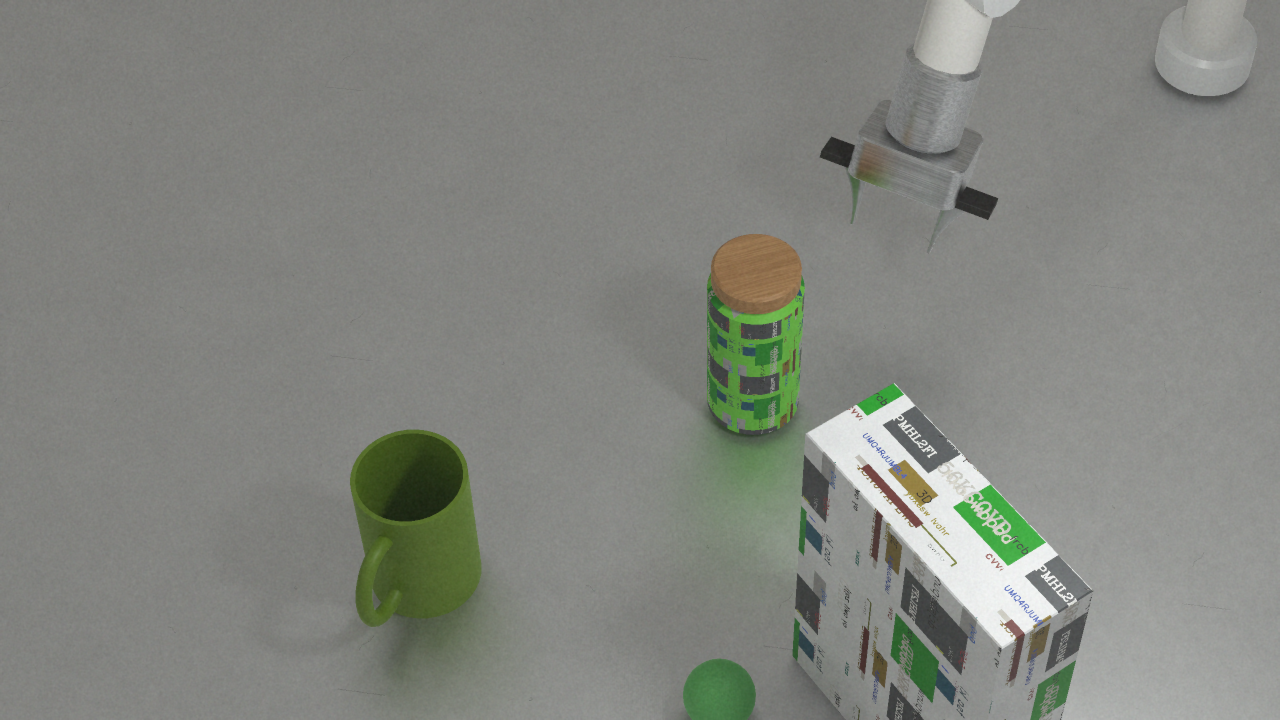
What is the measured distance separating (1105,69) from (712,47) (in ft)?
0.960

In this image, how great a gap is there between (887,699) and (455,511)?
273mm

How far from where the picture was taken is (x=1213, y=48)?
5.301ft

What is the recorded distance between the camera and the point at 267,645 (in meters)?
1.365

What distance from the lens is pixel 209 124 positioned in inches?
64.72

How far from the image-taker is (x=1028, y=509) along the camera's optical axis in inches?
55.69

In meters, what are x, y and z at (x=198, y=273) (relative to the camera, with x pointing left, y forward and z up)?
(0.307, 1.554, 0.060)

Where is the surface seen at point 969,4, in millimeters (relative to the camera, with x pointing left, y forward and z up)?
(-195, 1323, 211)

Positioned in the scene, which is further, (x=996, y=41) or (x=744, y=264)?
(x=996, y=41)

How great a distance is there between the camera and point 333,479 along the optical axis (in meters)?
1.441

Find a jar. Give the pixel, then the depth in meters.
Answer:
(754, 333), 1.367 meters

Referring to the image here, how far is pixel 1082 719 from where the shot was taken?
1320 mm

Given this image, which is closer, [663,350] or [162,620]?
[162,620]

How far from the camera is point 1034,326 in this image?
4.944 feet

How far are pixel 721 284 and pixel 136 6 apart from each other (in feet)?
2.024

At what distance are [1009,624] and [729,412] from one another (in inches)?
14.72

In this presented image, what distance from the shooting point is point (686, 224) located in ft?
5.156

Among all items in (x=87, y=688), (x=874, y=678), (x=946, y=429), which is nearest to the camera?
(x=874, y=678)

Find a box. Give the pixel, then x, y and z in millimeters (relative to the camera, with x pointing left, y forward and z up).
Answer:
(925, 579), at (-144, 1129, -111)
